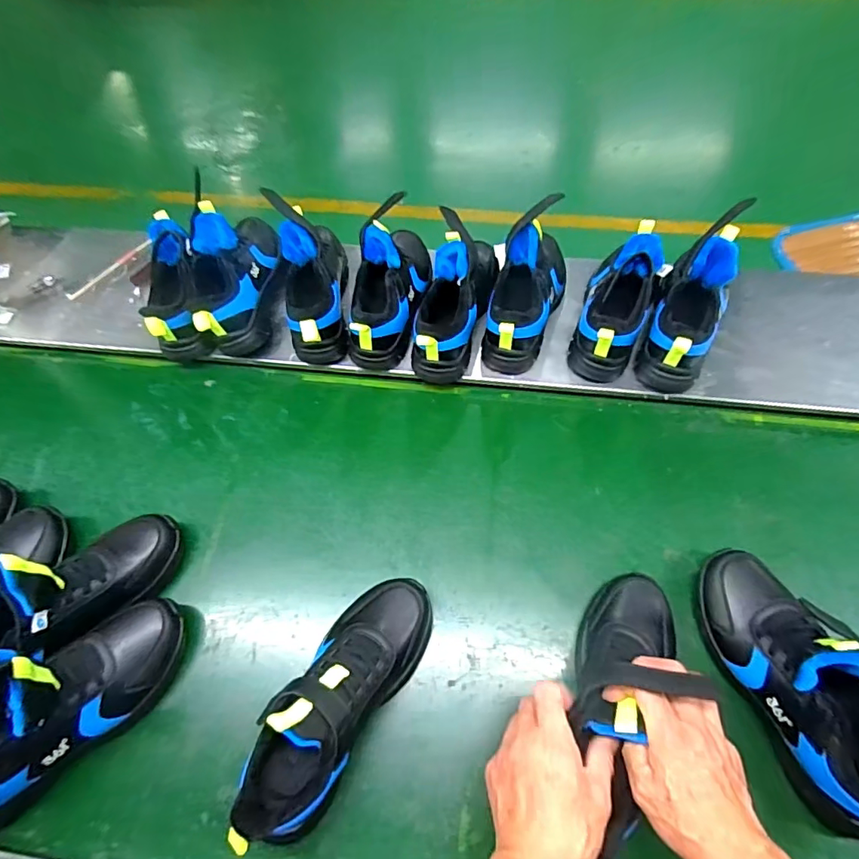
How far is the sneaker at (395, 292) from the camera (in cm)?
69.7
